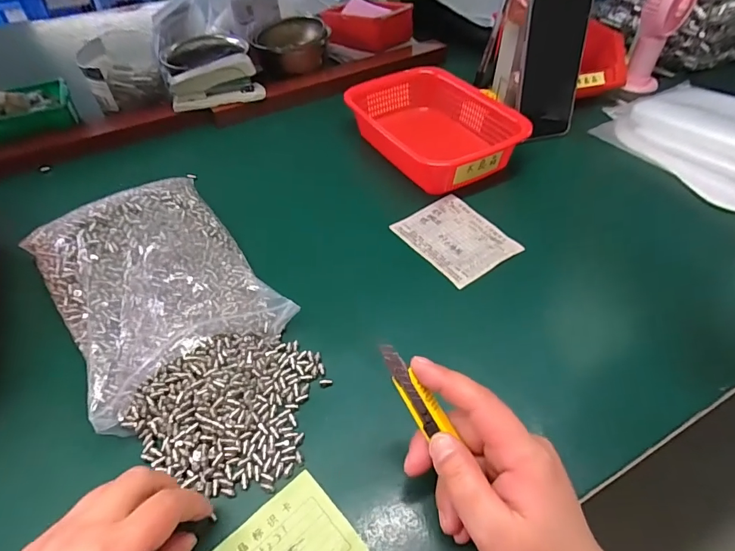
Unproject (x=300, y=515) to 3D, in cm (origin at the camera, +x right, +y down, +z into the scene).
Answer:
(-4.3, 15.3, 27.7)

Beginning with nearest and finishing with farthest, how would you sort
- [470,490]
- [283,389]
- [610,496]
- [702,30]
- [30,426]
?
[470,490]
[283,389]
[30,426]
[702,30]
[610,496]

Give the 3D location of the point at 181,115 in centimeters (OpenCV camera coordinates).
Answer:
(-26.2, -22.5, 61.1)

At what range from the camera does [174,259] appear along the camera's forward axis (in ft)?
1.336

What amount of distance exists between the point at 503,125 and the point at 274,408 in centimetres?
41.7

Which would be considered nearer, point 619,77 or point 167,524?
point 167,524

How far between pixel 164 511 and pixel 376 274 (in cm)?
61.0

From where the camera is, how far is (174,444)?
30.5 cm

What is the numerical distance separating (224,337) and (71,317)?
0.132m

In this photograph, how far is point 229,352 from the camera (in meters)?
0.345

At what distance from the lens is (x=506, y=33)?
0.580 m

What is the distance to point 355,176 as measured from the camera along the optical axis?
742mm

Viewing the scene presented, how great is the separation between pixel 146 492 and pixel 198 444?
6.4cm

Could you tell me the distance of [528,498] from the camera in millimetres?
219

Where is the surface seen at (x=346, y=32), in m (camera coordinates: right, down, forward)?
(-0.035, -0.409, 0.729)

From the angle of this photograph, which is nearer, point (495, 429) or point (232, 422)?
point (495, 429)

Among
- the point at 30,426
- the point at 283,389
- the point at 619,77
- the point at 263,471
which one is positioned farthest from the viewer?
the point at 619,77

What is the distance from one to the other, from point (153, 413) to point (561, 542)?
27.6 cm

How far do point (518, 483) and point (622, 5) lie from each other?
0.892m

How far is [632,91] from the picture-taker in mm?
656

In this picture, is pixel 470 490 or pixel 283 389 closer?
pixel 470 490

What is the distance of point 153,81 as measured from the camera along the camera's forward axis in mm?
625

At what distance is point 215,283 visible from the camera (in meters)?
0.399
